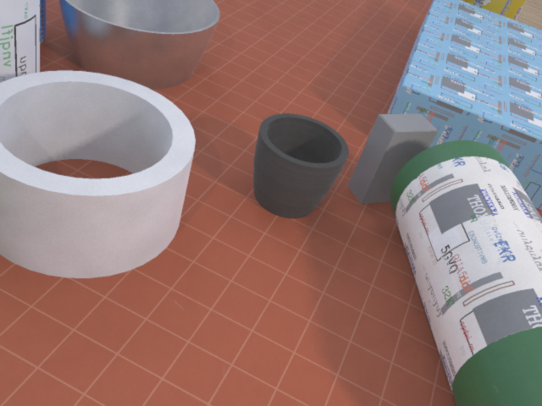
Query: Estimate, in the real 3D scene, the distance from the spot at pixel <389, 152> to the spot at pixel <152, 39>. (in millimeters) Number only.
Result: 160
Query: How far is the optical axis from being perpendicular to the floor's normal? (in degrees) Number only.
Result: 38
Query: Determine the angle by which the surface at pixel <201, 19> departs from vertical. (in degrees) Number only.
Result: 13
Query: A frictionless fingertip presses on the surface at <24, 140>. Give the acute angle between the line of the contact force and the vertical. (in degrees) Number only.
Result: 90
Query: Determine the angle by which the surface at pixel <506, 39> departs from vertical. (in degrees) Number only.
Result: 90
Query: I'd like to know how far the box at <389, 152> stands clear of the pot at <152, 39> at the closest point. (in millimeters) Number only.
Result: 130
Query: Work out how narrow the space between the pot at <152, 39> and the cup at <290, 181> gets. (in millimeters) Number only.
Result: 89
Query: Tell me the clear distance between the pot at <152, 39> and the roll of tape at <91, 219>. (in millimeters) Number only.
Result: 64
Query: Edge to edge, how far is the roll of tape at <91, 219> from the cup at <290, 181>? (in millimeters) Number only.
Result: 39
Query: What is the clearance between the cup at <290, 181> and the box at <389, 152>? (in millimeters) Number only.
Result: 22
